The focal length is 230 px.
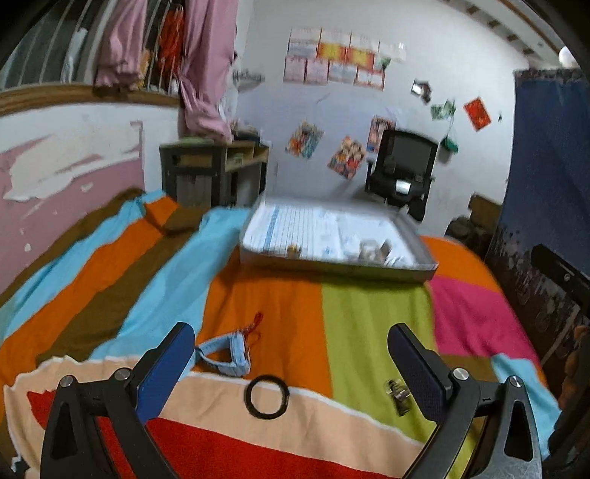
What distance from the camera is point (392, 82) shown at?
176.3 centimetres

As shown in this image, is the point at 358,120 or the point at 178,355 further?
the point at 358,120

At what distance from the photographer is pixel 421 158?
1.52 m

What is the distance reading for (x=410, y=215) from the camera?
1.68 meters

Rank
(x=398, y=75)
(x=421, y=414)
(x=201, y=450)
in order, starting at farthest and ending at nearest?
(x=398, y=75)
(x=421, y=414)
(x=201, y=450)

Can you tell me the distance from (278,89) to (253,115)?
35.8 centimetres

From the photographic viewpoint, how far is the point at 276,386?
237mm

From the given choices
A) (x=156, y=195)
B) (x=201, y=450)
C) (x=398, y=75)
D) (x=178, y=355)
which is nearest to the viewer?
(x=178, y=355)

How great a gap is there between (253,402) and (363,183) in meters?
2.25

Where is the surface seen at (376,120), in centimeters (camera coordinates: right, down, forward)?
(78.1, -116.3, 195.4)

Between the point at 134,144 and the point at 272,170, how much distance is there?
5.001 feet

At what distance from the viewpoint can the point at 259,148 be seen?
175.8 cm

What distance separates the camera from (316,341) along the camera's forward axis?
0.957 feet

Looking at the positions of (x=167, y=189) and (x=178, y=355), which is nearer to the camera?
(x=178, y=355)

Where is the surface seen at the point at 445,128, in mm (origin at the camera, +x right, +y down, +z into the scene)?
(1565, -1194, 1856)

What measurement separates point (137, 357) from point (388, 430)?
0.35 meters

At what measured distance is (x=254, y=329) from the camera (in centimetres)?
30.9

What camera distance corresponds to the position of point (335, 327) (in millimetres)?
313

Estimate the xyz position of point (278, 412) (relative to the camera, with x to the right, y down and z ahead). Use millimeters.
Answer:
(-18, 190, 206)

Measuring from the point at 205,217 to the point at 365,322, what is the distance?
0.58 metres

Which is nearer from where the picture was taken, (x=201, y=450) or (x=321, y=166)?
(x=201, y=450)

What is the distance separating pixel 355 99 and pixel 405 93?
0.54 m

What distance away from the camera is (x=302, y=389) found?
234mm
